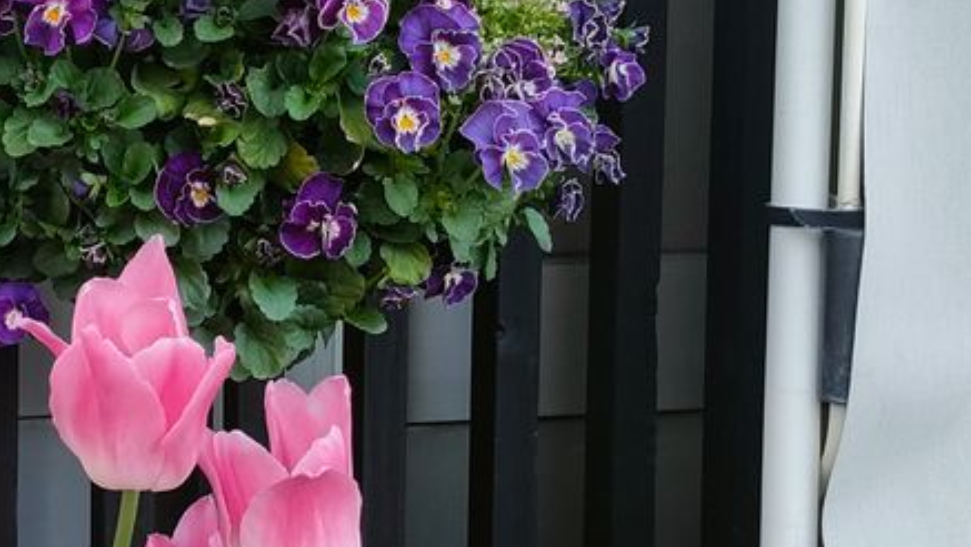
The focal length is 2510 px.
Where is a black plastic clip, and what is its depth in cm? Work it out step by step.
Pixel: (834, 285)
Edges: (823, 205), (847, 405)
Size in the image = sqrt((847 - 823)^2 + (405 - 205)^2) = 201 px
Real size: about 8.6 cm
Depth = focal length * real size / size in the image = 2510 * 8.6 / 201 = 107.4 cm
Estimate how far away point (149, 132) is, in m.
0.924
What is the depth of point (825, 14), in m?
1.061
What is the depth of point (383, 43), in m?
0.916
